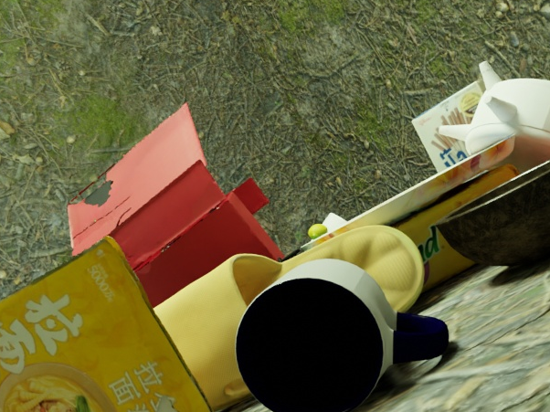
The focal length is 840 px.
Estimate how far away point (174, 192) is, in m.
0.93
